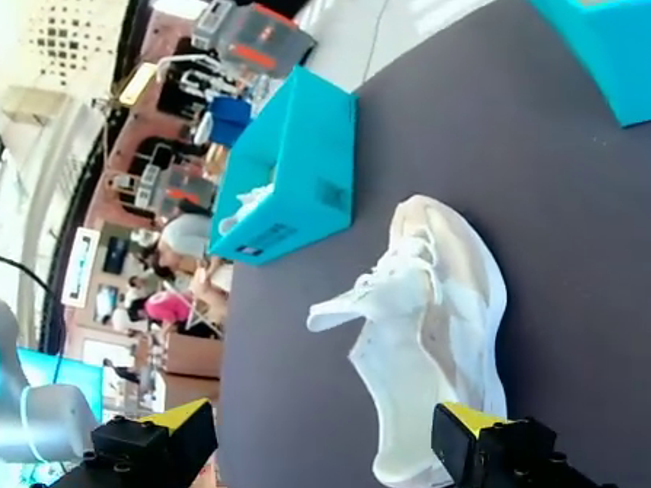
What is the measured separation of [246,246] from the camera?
0.62m

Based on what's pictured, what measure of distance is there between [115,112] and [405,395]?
804.2cm

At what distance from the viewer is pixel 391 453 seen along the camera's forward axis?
0.636ft

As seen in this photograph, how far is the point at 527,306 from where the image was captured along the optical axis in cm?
23.2

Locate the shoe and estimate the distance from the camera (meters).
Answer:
[430, 329], 0.198 meters

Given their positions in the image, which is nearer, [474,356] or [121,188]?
[474,356]

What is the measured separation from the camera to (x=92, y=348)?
15.351ft

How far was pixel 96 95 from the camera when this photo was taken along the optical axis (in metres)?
4.70

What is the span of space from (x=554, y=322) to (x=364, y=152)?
401 mm

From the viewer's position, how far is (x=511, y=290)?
0.25 metres

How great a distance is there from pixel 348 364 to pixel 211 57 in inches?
210.17

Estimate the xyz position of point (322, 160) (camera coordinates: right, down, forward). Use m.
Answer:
(-0.005, -0.135, 0.485)

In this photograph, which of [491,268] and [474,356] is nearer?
[474,356]

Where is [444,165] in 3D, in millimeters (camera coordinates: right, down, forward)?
(150, -104, 362)

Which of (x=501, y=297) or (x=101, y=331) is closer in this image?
(x=501, y=297)

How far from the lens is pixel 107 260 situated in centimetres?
540.7

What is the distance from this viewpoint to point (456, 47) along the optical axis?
389 mm

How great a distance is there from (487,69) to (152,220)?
23.137ft
